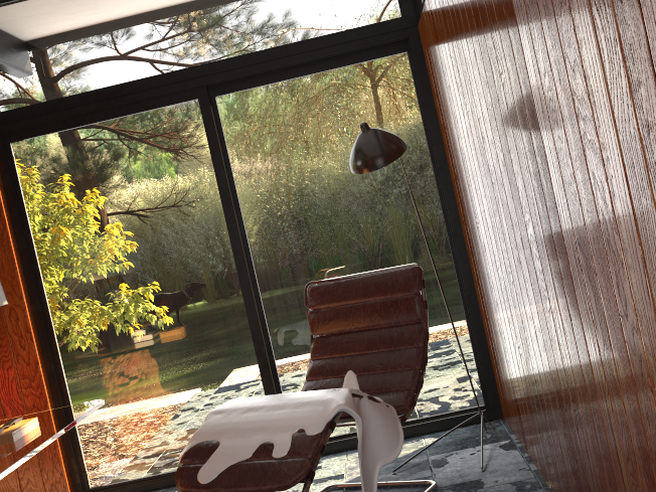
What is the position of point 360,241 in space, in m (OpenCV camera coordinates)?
(0.16, -0.02, 4.46)

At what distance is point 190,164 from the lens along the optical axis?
14.6 ft

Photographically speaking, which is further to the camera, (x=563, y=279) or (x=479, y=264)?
(x=479, y=264)

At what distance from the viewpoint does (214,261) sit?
445 centimetres

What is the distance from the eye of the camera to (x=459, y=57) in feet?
10.4

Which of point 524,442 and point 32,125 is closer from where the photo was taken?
point 524,442

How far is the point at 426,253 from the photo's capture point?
14.6 feet

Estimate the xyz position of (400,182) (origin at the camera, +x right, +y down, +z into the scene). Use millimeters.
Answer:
(362, -315, 4439)

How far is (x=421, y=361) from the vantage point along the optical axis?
363 centimetres

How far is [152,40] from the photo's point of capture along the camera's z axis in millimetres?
4422

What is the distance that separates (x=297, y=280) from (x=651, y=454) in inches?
113

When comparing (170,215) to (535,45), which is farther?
(170,215)

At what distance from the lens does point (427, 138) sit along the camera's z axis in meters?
4.42

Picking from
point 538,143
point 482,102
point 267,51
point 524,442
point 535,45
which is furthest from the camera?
point 267,51

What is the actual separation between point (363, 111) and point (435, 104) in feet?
1.16

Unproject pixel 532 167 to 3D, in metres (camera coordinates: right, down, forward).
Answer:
(0.52, -0.20, 2.27)

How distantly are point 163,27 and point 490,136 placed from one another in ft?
7.18

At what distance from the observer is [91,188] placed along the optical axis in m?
4.46

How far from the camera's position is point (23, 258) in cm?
447

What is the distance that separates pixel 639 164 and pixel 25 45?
375 cm

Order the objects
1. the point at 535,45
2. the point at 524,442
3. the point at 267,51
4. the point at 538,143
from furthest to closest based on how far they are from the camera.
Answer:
the point at 267,51
the point at 524,442
the point at 538,143
the point at 535,45

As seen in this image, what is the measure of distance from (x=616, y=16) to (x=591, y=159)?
1.25 ft

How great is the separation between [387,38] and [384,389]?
5.76ft
